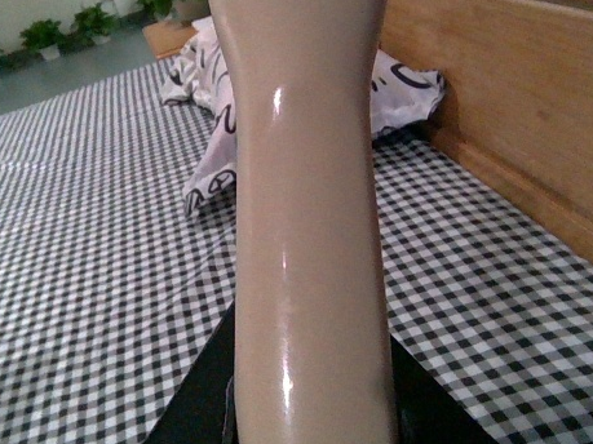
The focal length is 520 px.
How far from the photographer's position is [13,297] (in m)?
0.713

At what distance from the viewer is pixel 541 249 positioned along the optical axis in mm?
568

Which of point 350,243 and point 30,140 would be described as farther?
point 30,140

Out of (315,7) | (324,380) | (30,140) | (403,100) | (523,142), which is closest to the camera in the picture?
(324,380)

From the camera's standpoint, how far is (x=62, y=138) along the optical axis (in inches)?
46.33

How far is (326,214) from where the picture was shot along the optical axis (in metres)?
0.078

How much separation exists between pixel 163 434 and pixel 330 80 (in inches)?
2.36

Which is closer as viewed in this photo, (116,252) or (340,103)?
(340,103)

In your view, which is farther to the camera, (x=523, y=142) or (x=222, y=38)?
(x=523, y=142)

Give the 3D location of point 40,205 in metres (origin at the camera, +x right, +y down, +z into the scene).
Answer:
(-0.480, -0.030, 0.925)

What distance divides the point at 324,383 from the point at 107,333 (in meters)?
0.597

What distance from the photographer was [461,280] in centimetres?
55.6

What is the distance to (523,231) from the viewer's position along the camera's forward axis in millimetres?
593

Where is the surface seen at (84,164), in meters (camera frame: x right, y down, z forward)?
(-0.438, -0.119, 1.025)

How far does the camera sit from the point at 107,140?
1.107 meters

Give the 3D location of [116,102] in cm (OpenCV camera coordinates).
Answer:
(-46.7, -31.2, 129.4)

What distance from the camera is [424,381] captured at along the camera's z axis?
3.04 inches

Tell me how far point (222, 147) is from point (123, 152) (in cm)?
39.5

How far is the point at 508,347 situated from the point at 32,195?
0.875 meters

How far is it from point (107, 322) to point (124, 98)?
845mm

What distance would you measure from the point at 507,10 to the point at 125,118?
2.957 ft

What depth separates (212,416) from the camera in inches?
2.70

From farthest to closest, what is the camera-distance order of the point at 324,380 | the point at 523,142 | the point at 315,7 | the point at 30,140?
the point at 30,140
the point at 523,142
the point at 315,7
the point at 324,380
